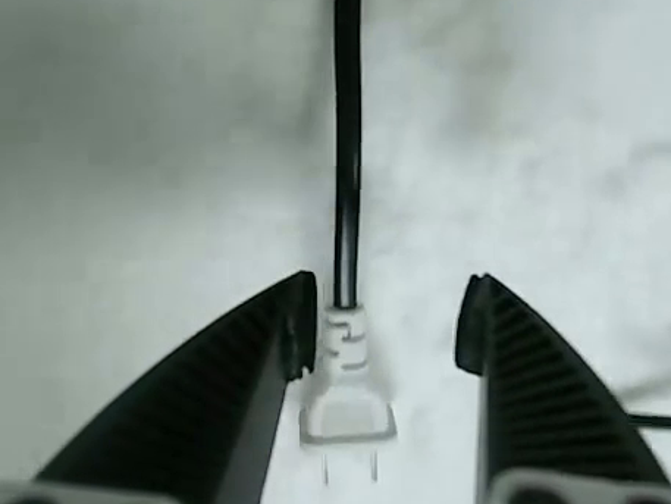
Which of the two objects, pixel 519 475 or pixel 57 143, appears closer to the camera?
pixel 519 475

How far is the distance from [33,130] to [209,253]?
0.046 m

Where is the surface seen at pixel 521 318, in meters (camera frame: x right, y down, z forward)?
(0.032, 0.011, 0.116)

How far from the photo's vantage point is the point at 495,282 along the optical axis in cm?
12.5

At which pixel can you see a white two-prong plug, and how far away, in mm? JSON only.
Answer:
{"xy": [347, 397], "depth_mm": 172}

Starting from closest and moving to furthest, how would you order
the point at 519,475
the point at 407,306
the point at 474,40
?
the point at 519,475 → the point at 474,40 → the point at 407,306

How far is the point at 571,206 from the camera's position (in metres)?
0.152

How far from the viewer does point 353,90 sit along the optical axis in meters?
0.137

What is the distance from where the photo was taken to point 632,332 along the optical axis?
16.7 centimetres

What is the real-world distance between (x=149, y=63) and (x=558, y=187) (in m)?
0.093

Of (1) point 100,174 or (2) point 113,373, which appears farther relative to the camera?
(2) point 113,373

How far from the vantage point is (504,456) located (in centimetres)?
8.7

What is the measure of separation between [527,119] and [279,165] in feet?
0.181

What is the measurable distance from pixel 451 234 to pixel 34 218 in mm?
94

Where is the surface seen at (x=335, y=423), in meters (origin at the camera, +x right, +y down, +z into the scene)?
(0.000, 0.044, 0.175)

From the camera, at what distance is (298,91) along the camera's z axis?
0.140m

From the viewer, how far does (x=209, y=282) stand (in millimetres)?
158

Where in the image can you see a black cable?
[347, 81]

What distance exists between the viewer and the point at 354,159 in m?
0.143
